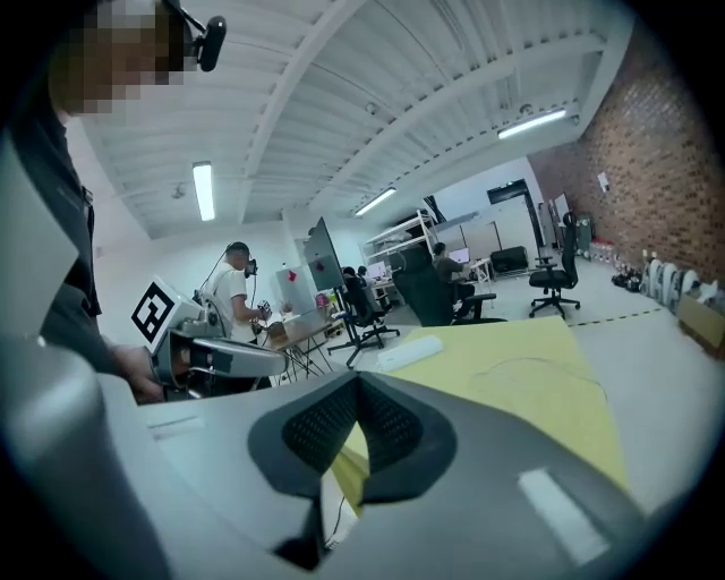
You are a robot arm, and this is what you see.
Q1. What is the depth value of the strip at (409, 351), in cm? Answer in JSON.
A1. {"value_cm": 54.5}

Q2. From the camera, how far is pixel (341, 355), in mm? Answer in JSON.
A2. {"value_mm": 2394}

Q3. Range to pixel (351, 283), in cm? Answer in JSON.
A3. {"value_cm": 225.6}

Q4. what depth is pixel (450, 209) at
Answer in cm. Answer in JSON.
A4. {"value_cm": 607.7}

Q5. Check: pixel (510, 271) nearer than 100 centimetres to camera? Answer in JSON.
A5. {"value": false}

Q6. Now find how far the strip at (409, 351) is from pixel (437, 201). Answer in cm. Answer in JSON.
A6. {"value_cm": 728.4}

